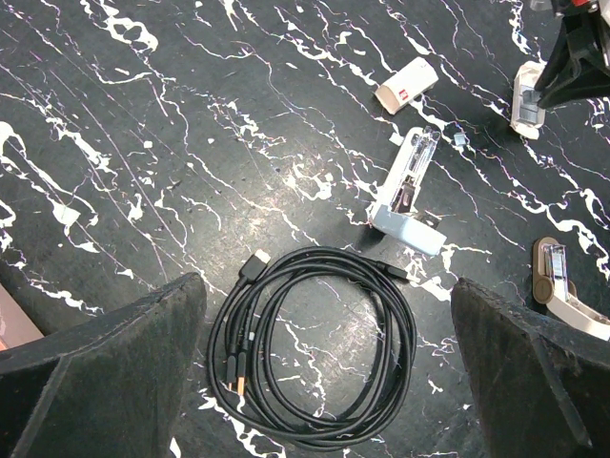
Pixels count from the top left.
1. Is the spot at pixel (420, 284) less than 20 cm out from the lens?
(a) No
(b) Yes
a
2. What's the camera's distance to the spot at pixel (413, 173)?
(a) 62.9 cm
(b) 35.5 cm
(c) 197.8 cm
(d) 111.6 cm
b
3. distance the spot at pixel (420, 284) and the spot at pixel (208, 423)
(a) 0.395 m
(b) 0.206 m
b
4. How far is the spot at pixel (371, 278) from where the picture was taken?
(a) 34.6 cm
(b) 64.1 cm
a
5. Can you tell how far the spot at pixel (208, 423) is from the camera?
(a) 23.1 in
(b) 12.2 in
b
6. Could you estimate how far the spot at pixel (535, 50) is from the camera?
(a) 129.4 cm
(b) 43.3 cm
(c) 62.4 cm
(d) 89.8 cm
b
